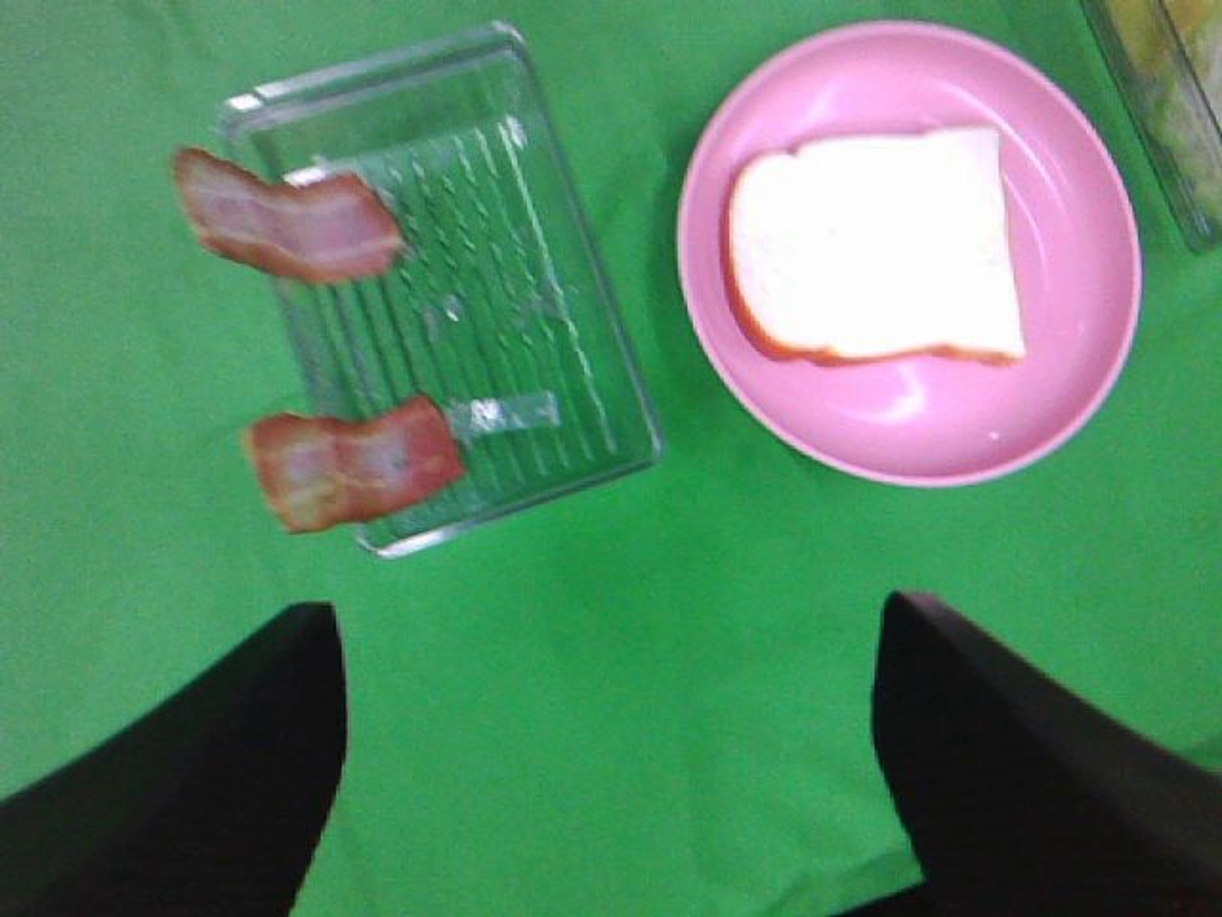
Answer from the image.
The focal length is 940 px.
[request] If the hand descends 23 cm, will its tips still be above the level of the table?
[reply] Yes.
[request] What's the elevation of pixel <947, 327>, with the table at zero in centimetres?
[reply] 2.6 cm.
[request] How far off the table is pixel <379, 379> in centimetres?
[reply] 0.0 cm.
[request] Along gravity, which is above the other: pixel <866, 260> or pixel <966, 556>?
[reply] Pixel <866, 260>.
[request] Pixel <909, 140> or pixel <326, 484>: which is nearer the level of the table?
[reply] Pixel <909, 140>.
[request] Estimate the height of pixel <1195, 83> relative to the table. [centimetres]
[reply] 4.9 cm.
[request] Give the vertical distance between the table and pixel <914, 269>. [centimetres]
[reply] 2.4 cm.
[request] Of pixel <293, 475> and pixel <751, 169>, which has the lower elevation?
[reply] Pixel <751, 169>.
